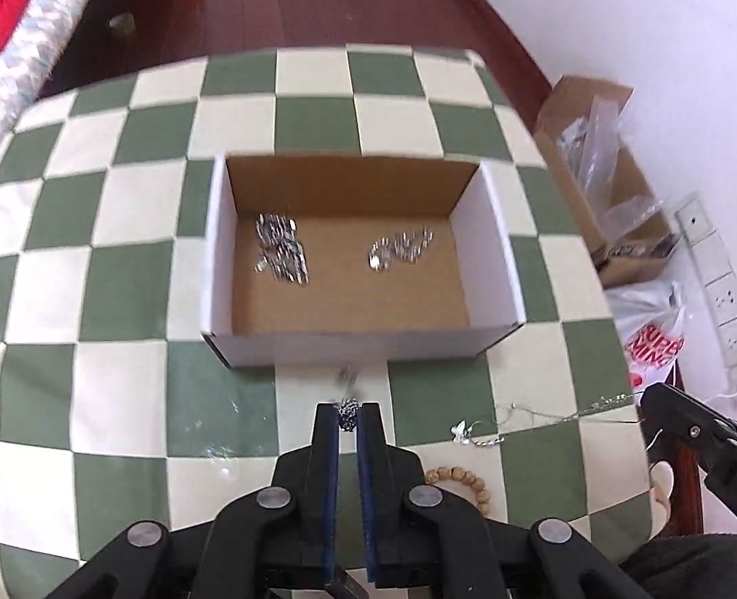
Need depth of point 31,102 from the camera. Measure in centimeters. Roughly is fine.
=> It's 37 centimeters away.
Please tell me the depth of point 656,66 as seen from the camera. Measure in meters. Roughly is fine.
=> Approximately 0.64 meters.
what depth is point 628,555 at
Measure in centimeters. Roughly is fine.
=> It's roughly 25 centimeters from the lens.
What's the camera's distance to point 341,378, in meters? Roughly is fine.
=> Estimated at 0.27 meters.
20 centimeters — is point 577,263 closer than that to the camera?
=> no
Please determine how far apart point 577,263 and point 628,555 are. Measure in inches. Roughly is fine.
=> Looks like 10 inches.
